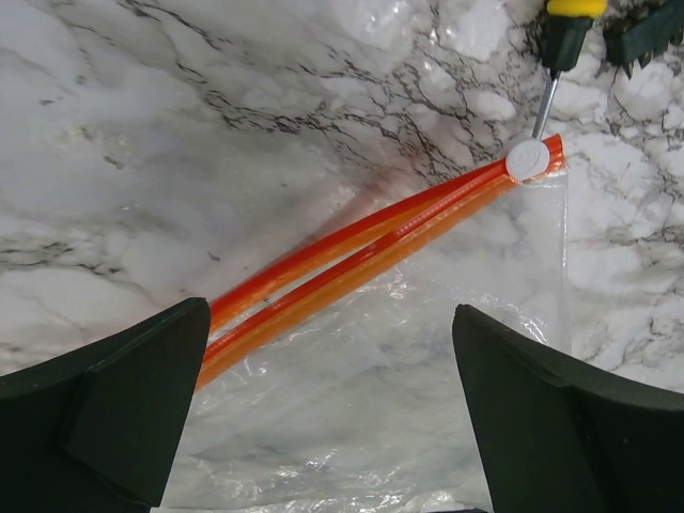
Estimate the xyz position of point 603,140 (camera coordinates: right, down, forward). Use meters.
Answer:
(0.123, -0.058, 0.197)

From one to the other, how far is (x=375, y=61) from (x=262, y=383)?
17.2 centimetres

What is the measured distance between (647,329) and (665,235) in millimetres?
89

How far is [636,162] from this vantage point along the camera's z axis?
0.689 ft

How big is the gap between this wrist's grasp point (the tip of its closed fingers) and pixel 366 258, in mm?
29

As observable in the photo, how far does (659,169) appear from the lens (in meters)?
0.217

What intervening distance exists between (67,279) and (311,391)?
14.0 centimetres

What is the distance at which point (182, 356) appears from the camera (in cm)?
12.5

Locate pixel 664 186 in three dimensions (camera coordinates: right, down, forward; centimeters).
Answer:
(17.3, -4.1, 22.4)

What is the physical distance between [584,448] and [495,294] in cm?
18.1

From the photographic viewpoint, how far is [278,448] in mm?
271

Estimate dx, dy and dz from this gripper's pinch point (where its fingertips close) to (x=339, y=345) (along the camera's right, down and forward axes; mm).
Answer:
(3, 28, 82)

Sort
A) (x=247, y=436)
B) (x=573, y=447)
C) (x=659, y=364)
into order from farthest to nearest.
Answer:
(x=659, y=364) > (x=247, y=436) > (x=573, y=447)

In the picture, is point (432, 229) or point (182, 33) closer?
point (182, 33)

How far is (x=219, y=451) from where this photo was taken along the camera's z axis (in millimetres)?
257

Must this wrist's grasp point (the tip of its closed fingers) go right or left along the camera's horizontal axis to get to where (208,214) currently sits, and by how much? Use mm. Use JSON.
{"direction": "left", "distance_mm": 49}

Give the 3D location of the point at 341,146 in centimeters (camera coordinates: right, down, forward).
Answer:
(-0.1, -4.6, 16.7)

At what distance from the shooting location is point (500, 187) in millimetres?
159

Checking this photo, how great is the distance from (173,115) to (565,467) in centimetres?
15.1

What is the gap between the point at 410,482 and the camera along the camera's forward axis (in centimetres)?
34.3

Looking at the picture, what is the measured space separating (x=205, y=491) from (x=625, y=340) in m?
0.314

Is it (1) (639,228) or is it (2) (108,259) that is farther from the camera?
(1) (639,228)

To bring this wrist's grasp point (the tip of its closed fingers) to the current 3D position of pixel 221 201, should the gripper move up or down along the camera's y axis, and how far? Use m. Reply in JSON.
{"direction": "up", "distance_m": 0.043}

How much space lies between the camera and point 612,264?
25.0 centimetres

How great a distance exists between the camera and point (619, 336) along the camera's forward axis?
297 mm

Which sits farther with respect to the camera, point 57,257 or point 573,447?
point 57,257

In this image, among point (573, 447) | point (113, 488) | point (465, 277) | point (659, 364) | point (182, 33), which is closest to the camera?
point (573, 447)
